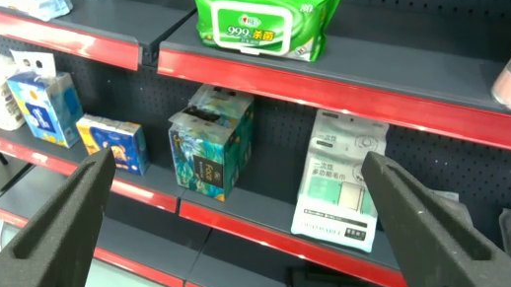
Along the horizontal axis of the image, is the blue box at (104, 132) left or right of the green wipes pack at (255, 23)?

left

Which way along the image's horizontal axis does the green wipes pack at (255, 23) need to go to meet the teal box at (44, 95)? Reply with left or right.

left

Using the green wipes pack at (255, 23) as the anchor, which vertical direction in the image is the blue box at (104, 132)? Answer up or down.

down

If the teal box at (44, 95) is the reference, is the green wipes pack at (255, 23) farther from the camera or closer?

closer

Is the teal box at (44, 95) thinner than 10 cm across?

no

